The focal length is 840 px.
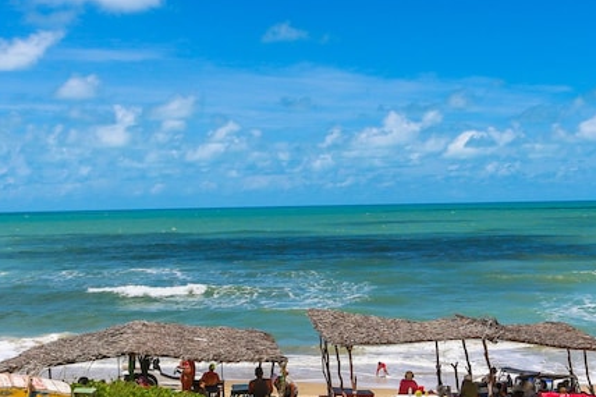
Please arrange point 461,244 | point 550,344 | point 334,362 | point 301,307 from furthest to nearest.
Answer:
point 461,244
point 301,307
point 334,362
point 550,344

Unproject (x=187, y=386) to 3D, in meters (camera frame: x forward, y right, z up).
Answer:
(20.10, -2.62, -4.49)

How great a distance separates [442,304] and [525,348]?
9.36m

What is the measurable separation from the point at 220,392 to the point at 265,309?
1695 cm

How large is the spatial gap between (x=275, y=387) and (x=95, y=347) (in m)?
4.02

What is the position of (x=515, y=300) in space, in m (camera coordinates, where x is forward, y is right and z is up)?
(37.55, 9.97, -4.67)

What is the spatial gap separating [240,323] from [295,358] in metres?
6.26

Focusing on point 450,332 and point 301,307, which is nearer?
point 450,332

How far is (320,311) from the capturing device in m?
20.4

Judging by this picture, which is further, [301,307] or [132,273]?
[132,273]

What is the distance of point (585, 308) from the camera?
3442 centimetres

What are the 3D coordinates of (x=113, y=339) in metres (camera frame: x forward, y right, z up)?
(18.17, -3.91, -3.01)

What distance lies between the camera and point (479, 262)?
5627cm

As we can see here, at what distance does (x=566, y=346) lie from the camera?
17756 mm

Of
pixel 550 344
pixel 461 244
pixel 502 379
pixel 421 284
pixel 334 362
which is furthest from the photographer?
pixel 461 244

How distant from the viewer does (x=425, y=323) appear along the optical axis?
18929 millimetres

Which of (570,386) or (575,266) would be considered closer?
(570,386)

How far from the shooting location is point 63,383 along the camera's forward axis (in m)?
13.3

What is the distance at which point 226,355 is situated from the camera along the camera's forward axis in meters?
17.5

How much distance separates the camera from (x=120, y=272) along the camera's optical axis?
186 feet

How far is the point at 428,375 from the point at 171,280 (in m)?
28.5

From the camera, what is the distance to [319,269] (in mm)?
55464

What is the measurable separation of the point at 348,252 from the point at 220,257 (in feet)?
34.5
